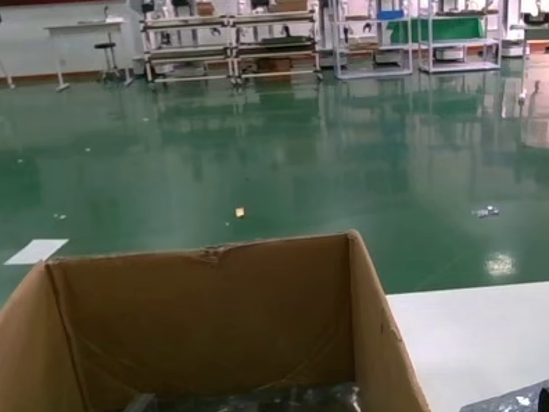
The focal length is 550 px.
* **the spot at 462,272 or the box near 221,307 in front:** box near 221,307
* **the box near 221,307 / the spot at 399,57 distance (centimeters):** 649
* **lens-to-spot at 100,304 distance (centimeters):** 44
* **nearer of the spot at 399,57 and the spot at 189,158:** spot at 189,158
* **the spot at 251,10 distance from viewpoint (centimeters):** 654
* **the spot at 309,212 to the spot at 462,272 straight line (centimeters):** 95
